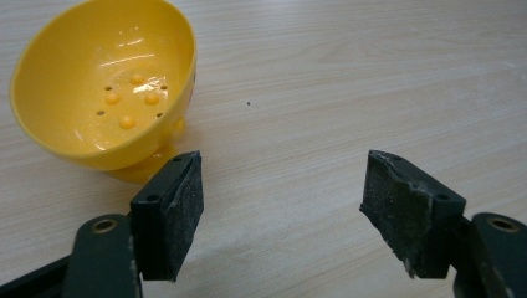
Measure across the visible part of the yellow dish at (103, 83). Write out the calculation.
Physical size ≈ 7.7 cm
Edges: (26, 49), (187, 105)
Size in the image = √((187 - 26)² + (105 - 49)²) = 170 px
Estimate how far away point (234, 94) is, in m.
0.203
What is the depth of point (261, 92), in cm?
20.9
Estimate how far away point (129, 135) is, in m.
0.139
